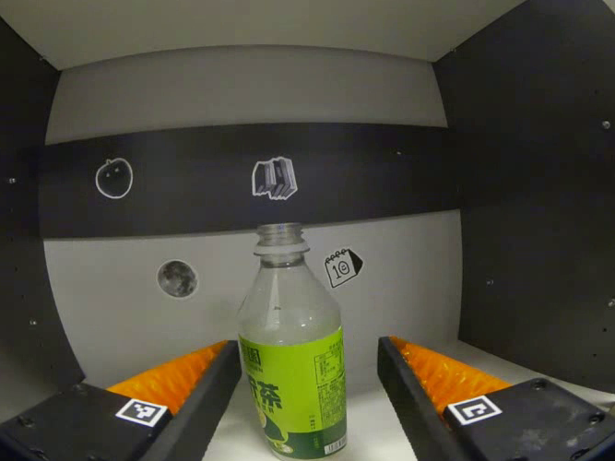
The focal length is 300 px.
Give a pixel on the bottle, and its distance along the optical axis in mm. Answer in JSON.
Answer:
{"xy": [292, 365], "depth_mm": 148}

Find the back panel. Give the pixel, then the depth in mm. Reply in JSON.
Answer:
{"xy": [236, 88], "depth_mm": 277}

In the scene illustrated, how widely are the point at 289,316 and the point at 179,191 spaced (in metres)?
0.194

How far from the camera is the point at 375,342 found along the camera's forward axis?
0.333 metres

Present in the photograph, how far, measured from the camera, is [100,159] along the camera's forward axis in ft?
0.824

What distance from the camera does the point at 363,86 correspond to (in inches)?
12.05

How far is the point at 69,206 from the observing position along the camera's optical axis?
24.6 centimetres

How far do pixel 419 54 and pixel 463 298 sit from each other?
37.8 centimetres

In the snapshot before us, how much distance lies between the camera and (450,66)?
296mm

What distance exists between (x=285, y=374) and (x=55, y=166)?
1.100ft

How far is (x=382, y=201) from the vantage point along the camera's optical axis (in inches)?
12.46

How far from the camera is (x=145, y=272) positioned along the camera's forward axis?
0.271 metres

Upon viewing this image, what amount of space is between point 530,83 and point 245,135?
300 millimetres

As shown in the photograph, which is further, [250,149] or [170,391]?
[250,149]

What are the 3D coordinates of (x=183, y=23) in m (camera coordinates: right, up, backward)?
(-0.129, 0.236, -0.210)

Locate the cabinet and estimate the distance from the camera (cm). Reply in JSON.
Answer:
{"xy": [549, 217], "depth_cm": 20.9}

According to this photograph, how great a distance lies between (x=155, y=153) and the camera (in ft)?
0.865

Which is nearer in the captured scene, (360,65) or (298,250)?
(298,250)

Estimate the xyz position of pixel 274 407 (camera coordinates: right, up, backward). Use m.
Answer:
(-0.021, -0.127, -0.154)

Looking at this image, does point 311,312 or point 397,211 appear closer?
point 311,312
